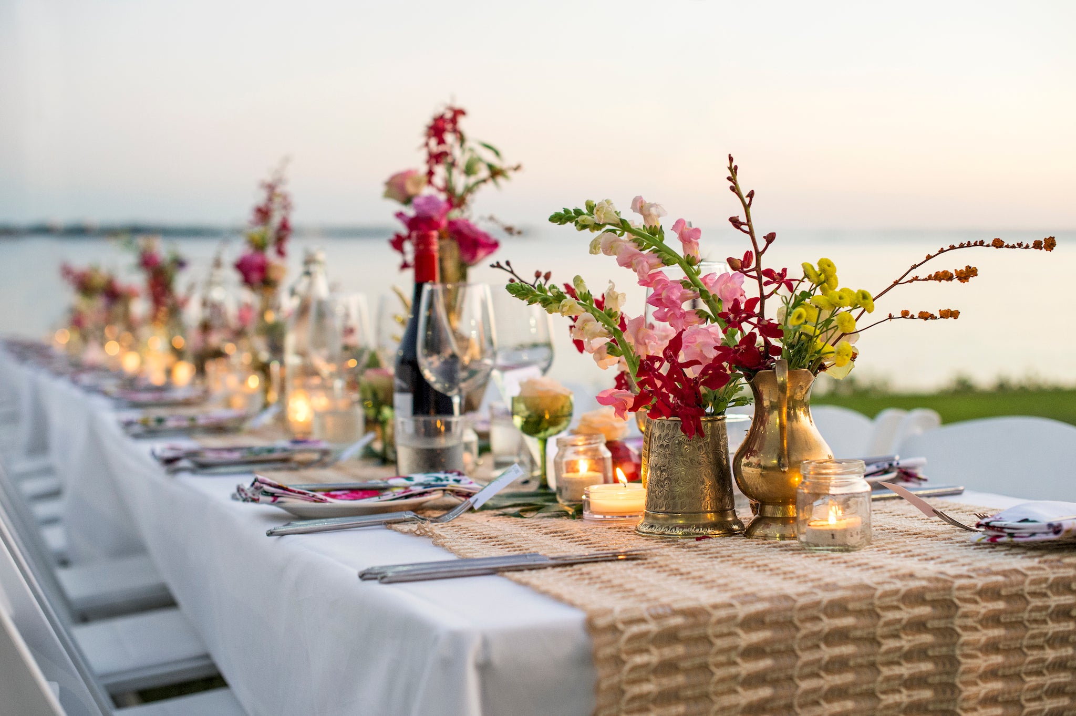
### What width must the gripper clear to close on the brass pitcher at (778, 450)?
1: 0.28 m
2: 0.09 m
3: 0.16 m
2

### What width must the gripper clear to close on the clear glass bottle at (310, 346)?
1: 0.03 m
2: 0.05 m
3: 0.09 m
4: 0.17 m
3

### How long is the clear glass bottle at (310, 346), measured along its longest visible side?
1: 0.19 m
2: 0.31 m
2

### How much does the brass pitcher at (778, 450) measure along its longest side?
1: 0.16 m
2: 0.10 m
1

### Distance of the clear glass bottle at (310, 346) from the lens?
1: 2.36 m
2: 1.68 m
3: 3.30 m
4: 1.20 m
1

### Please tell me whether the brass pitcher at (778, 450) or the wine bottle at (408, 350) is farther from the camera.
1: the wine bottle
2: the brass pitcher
1

